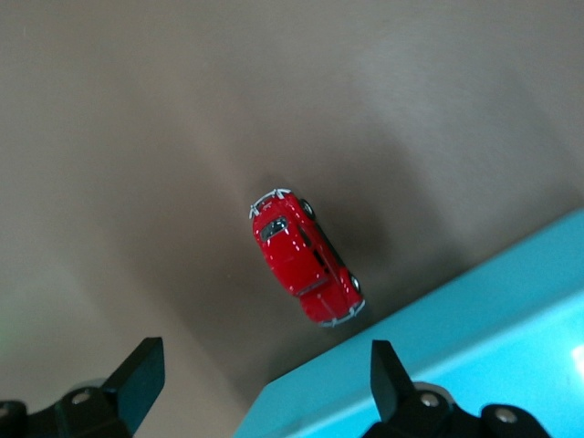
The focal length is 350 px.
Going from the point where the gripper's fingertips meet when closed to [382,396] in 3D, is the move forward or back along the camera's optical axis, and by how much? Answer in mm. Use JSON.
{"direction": "back", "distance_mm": 36}

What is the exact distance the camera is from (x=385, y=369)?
0.406 ft

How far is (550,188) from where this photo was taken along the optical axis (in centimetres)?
23.5

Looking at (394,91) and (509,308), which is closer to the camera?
(509,308)

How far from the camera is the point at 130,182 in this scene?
31.2cm

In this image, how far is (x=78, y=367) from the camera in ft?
1.25

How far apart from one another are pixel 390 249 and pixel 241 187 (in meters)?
0.13

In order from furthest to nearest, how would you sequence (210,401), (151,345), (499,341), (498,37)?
(210,401), (498,37), (499,341), (151,345)

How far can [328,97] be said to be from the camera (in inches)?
10.09

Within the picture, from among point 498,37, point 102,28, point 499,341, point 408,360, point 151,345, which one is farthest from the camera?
point 102,28

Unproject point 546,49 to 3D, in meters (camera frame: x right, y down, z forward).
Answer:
(0.157, -0.107, 0.219)

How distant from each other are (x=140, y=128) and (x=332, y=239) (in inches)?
7.33

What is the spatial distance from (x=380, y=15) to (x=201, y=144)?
0.533 ft

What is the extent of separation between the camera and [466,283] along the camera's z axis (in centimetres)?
24.3

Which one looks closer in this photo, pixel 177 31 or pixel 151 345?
pixel 151 345

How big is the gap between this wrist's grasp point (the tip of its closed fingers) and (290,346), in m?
0.16

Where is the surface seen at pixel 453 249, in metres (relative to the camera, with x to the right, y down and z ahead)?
(0.118, 0.021, 0.259)

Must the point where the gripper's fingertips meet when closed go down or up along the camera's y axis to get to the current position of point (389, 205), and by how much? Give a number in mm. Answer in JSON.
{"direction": "up", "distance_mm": 71}

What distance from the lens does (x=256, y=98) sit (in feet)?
0.88

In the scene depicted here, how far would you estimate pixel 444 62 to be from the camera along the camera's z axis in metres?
0.23

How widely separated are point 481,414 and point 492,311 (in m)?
0.11

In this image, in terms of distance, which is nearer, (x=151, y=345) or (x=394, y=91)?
(x=151, y=345)

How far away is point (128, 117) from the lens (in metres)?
0.30

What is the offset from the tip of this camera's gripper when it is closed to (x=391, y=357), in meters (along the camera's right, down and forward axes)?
(0.047, -0.009, -0.033)

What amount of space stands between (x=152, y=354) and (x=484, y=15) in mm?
267

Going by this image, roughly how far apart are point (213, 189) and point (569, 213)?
0.857 ft

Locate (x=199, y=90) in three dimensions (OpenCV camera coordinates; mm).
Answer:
(-75, -102, 278)
